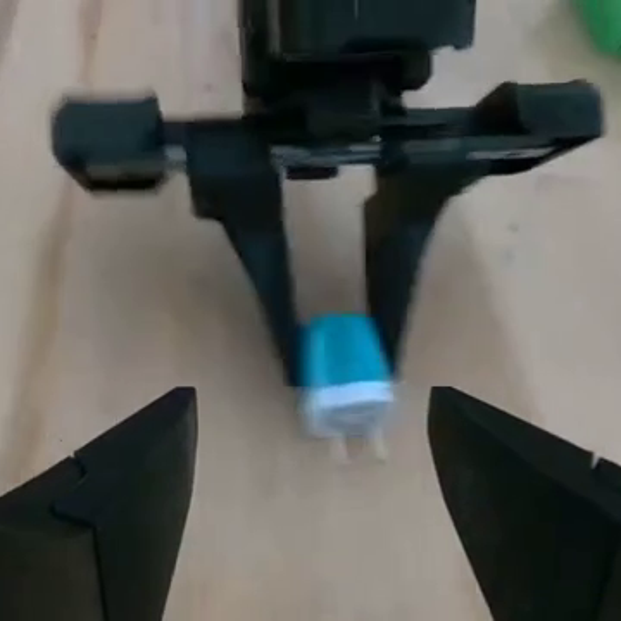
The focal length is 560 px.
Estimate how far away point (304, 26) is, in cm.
14.1
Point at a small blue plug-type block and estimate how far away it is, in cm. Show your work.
Position in the image: (345, 368)
Opposite edges: (347, 314), (347, 437)
Apparent size = 437 - 314 = 123 px
Real size: about 4.3 cm
Depth = focal length * real size / apparent size = 560 * 4.3 / 123 = 19.6 cm
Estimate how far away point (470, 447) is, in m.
0.09
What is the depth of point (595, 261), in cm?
26.1
